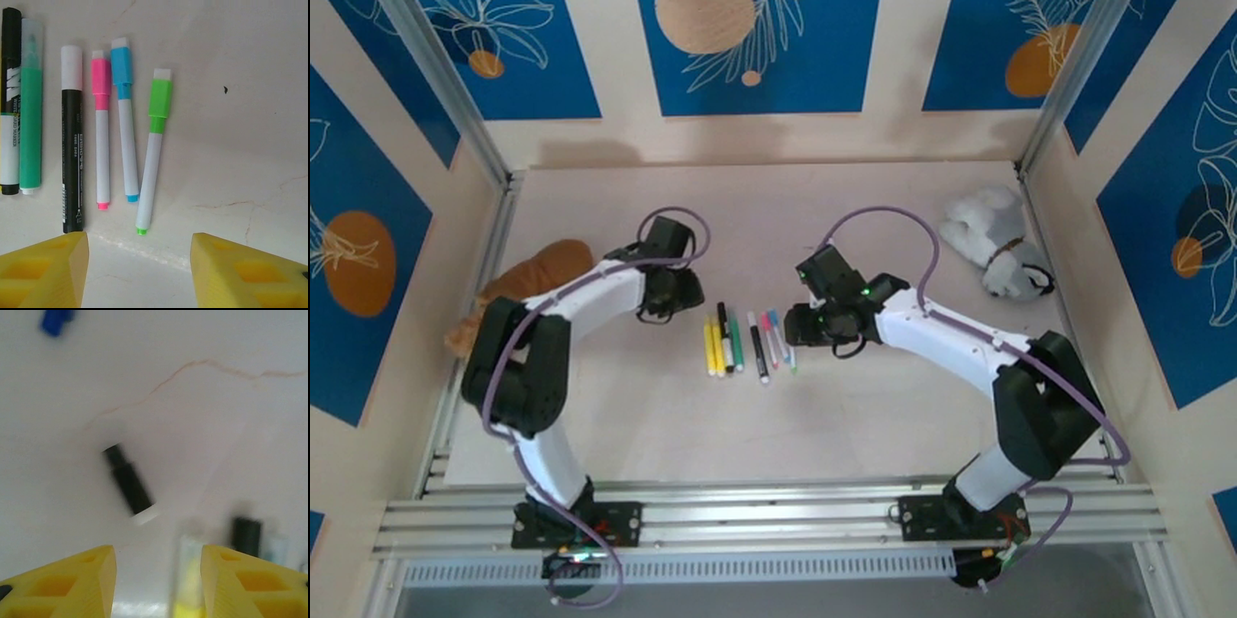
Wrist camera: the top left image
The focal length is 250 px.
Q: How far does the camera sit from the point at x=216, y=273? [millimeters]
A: 67 mm
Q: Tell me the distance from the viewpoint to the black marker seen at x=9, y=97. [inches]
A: 7.4 in
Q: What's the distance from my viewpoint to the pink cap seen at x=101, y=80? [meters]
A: 0.172 m
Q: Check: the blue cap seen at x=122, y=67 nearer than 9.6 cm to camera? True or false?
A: False
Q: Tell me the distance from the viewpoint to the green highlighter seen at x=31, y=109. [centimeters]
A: 18.7 cm
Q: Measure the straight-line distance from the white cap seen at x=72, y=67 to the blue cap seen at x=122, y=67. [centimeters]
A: 3.8 cm
